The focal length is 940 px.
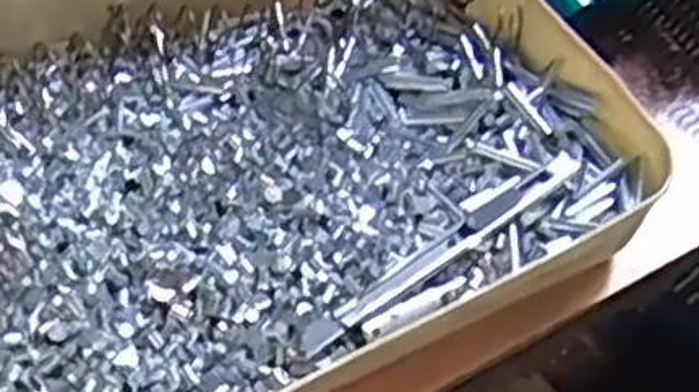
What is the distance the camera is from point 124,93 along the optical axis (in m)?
0.41

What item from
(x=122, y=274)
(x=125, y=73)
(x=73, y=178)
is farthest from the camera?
(x=125, y=73)

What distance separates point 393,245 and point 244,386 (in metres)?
0.08

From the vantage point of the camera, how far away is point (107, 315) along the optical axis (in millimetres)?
312

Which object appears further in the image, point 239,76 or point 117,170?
point 239,76

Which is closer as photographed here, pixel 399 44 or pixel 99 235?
pixel 99 235

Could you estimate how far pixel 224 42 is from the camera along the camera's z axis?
44.4 cm

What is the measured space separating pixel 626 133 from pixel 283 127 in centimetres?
14.3

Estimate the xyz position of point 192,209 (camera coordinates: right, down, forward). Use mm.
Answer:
(-59, 5, 347)

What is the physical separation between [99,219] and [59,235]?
1.6 centimetres

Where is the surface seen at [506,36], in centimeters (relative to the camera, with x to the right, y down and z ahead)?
(7.1, -7.3, 43.0)

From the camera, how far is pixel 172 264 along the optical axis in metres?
0.33

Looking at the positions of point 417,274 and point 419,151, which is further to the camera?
point 419,151

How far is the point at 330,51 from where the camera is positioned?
1.449 ft

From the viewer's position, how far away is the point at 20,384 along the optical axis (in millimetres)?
294

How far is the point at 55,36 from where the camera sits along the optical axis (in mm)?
416

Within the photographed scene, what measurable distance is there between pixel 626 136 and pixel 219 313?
0.19 m

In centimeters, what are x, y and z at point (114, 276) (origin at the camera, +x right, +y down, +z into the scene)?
(-8.2, 2.8, 32.6)

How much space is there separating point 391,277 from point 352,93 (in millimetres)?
112

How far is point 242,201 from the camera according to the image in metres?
0.35

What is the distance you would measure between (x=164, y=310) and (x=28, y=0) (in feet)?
0.55

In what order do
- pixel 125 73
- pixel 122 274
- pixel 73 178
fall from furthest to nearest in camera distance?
pixel 125 73
pixel 73 178
pixel 122 274

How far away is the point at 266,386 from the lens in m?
0.31
